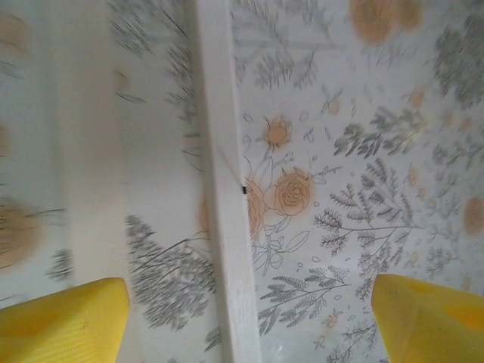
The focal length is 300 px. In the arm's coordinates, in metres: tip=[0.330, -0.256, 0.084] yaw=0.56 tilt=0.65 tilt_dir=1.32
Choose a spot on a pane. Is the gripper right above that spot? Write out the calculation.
Pane: at (170, 257)
Going straight down, the gripper lands at: (186, 245)
Offset right in the image ≈ -0.008 m
Offset up in the image ≈ -0.006 m
Image right, in the arm's axes = (cos(yaw), sin(yaw)) = (cos(0.56), sin(0.56)) = (0.847, 0.531)
Image up, in the arm's axes = (-sin(yaw), cos(yaw)) = (-0.531, 0.847)
Move = offset right × image right + offset up × image up = -0.008 × (0.847, 0.531) + (-0.006) × (-0.531, 0.847) = (-0.004, -0.009) m
Target = tip + move = (0.330, -0.256) + (-0.004, -0.009) = (0.326, -0.265) m
Distance to move = √((-0.004)² + (-0.009)²) = 0.010 m
Lined up (within 0.02 m)? 0.010 < 0.02, so yes
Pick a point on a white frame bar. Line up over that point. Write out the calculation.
White frame bar: at (85, 100)
Going straight down, the gripper lands at: (186, 245)
Offset right in the image ≈ -0.044 m
Offset up in the image ≈ 0.070 m
Image right, in the arm's axes = (cos(yaw), sin(yaw)) = (cos(0.56), sin(0.56)) = (0.847, 0.531)
Image up, in the arm's axes = (-sin(yaw), cos(yaw)) = (-0.531, 0.847)
Move = offset right × image right + offset up × image up = -0.044 × (0.847, 0.531) + 0.070 × (-0.531, 0.847) = (-0.074, 0.036) m
Target = tip + move = (0.330, -0.256) + (-0.074, 0.036) = (0.256, -0.220) m
Distance to move = √((-0.074)² + 0.036²) = 0.082 m
Already lined up (within 0.02 m)? 0.082 ≥ 0.02, so no
